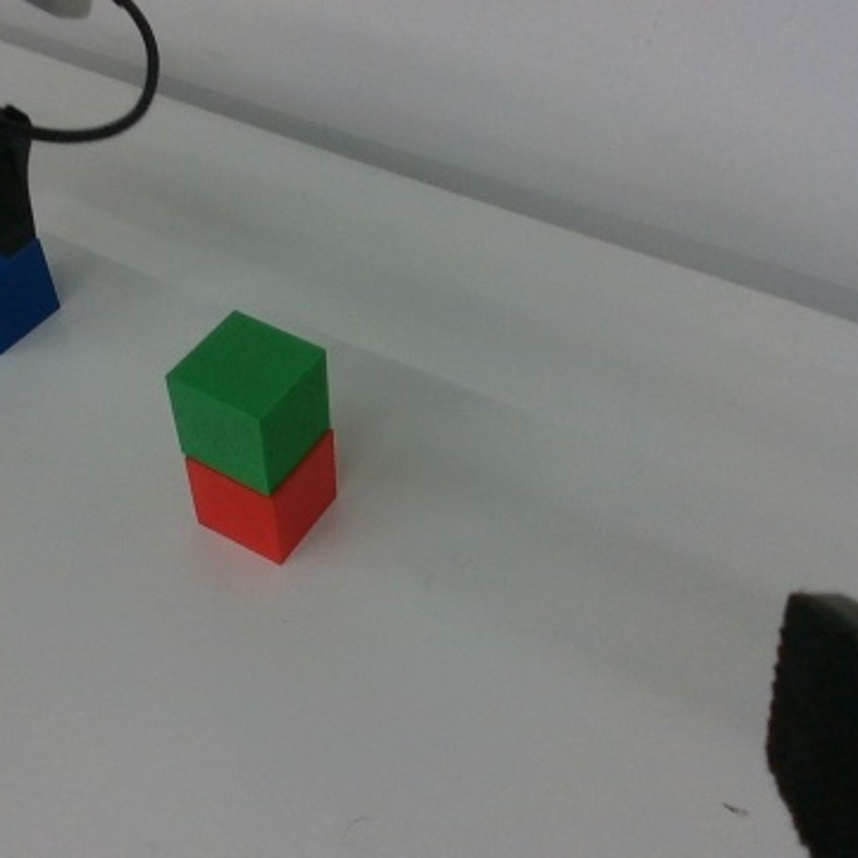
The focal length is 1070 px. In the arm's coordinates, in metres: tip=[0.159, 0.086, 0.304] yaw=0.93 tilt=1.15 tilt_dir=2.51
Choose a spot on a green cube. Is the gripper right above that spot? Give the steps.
Green cube: pixel (246, 396)
Going straight down, the gripper lands: below the picture
Error right in the picture ≈ -0.039 m
Error up in the picture ≈ 0.265 m
Picture right, in the arm's axes = (cos(yaw), sin(yaw)) = (cos(0.93), sin(0.93)) = (0.598, 0.802)
Picture up, in the arm's axes = (-sin(yaw), cos(yaw)) = (-0.802, 0.598)
Move = error right × picture right + error up × picture up = -0.039 × (0.598, 0.802) + 0.265 × (-0.802, 0.598) = (-0.236, 0.127) m
New position = tip + move = (0.159, 0.086) + (-0.236, 0.127) = (-0.077, 0.213) m
Distance to move = √((-0.236)² + 0.127²) = 0.268 m
Lined up (within 0.02 m)? 0.268 ≥ 0.02, so no
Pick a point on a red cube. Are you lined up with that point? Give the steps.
Red cube: pixel (263, 504)
Going straight down, the gripper lands: below the picture
Error right in the picture ≈ -0.035 m
Error up in the picture ≈ 0.259 m
Picture right, in the arm's axes = (cos(yaw), sin(yaw)) = (cos(0.93), sin(0.93)) = (0.598, 0.802)
Picture up, in the arm's axes = (-sin(yaw), cos(yaw)) = (-0.802, 0.598)
Move = error right × picture right + error up × picture up = -0.035 × (0.598, 0.802) + 0.259 × (-0.802, 0.598) = (-0.229, 0.127) m
New position = tip + move = (0.159, 0.086) + (-0.229, 0.127) = (-0.070, 0.213) m
Distance to move = √((-0.229)² + 0.127²) = 0.262 m
Lined up (within 0.02 m)? 0.262 ≥ 0.02, so no
